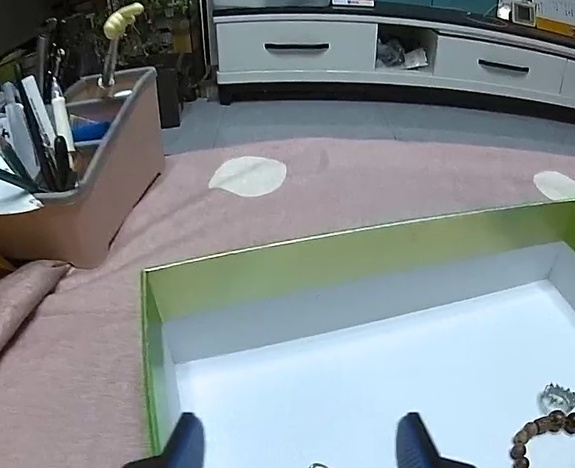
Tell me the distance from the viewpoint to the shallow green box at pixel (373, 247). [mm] 236
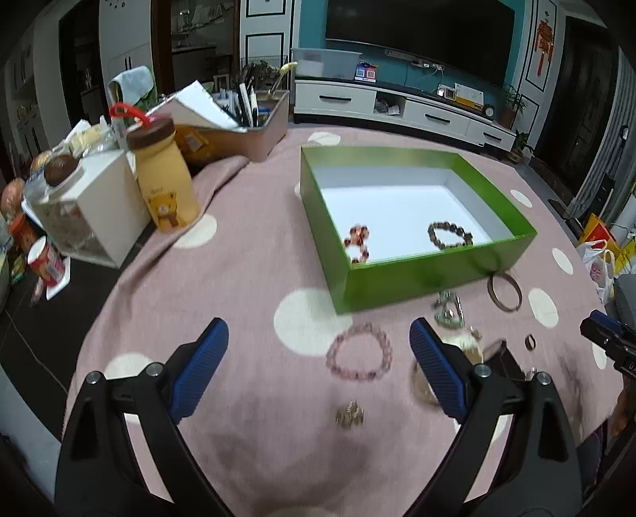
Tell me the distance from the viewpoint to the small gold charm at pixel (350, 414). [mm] 162
